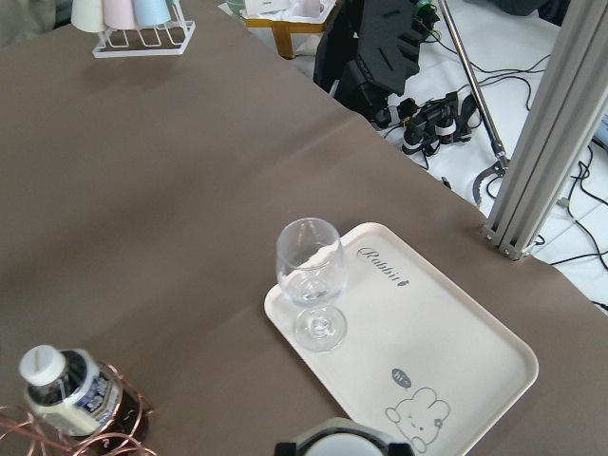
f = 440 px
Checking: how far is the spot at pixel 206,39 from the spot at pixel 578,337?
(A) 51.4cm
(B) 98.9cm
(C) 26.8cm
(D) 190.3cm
B
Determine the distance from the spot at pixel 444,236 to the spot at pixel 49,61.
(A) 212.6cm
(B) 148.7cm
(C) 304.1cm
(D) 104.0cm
D
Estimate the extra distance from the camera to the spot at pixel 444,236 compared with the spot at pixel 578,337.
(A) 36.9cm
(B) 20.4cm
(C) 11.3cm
C
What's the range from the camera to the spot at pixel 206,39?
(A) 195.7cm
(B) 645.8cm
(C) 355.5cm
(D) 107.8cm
D
